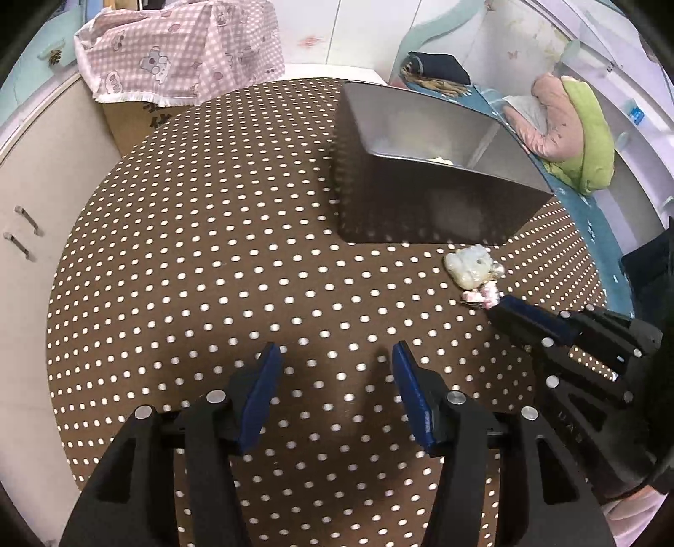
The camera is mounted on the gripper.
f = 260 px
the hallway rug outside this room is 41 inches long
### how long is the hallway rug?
the hallway rug is 41 inches long.

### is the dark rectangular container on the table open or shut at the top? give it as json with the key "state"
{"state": "open"}

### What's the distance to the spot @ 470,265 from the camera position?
162 mm, roughly.

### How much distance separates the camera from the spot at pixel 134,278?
The spot at pixel 134,278 sits about 130 mm away.

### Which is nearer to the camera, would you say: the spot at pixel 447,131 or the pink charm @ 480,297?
The pink charm @ 480,297 is closer to the camera.

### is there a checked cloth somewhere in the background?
yes, there's a pink and white checked cloth at the upper left.

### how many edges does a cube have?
twelve edges

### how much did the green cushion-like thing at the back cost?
i can't tell what it cost from a photo.

